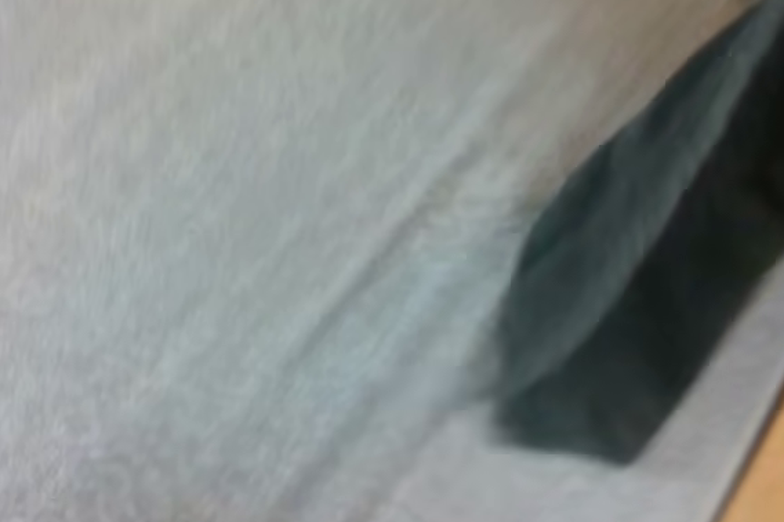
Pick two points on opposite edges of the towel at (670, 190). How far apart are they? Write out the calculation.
True size ≈ 10.6 cm
Edges: (609, 140), (769, 270)
Apparent size = √((769 - 609)² + (270 - 140)²) = 206 px
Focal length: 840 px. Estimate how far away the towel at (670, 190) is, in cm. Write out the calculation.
Depth = focal length × true size / apparent size = 840 × 10.6 / 206 = 43.2 cm
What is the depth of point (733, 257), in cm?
43.6
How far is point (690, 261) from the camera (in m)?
0.43
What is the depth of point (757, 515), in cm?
39.5
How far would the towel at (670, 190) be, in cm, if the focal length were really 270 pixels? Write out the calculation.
Depth = focal length × true size / apparent size = 270 × 10.6 / 206 = 13.9 cm
